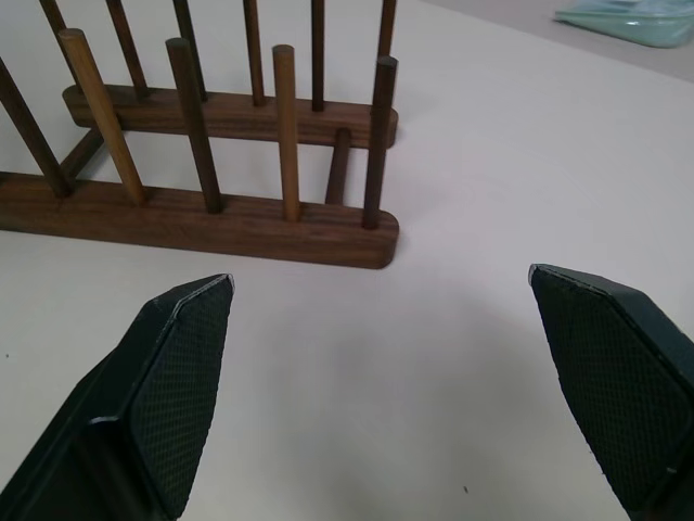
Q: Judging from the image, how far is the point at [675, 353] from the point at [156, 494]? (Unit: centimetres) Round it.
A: Best guess: 8 centimetres.
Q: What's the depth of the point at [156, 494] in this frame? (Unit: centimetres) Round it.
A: Looks like 6 centimetres.
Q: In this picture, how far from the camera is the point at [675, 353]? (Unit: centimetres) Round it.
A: Estimated at 6 centimetres.
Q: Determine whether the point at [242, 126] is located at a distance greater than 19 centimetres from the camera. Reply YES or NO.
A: YES
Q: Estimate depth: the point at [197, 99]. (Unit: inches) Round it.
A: Depth: 6 inches.
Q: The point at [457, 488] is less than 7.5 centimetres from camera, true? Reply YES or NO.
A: NO
